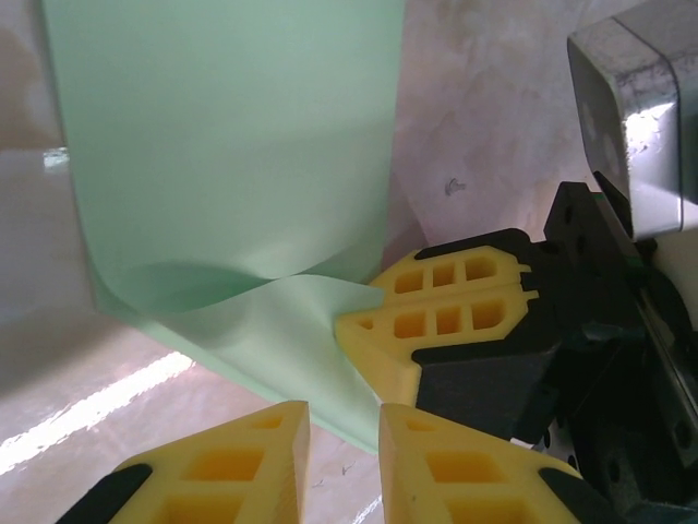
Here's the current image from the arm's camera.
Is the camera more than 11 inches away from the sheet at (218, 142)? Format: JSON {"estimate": false}
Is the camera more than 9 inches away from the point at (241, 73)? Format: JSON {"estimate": false}
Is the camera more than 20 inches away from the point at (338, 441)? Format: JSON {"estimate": false}
